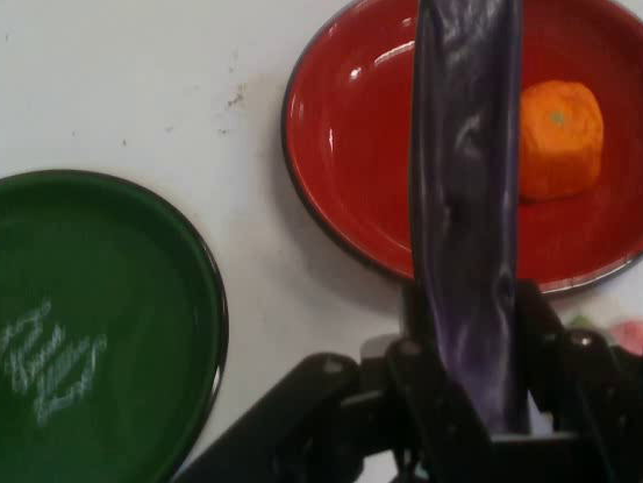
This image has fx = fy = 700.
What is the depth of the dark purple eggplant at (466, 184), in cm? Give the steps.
Physical size ≈ 2.8 cm
Edge pixels: (409, 185), (517, 184)
Size in the image = √((517 − 409)² + (185 − 184)²) = 108 px
Distance from the camera = focal length × physical size ÷ size in the image = 700 × 2.8 ÷ 108 = 18.1 cm
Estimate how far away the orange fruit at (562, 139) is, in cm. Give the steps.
Physical size ≈ 6.7 cm
Edge pixels: (562, 80), (562, 198)
Size in the image = 198 − 80 = 118 px
Distance from the camera = focal length × physical size ÷ size in the image = 700 × 6.7 ÷ 118 = 39.7 cm
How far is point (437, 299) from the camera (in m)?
0.177
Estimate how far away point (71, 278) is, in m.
0.411
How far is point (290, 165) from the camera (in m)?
0.404
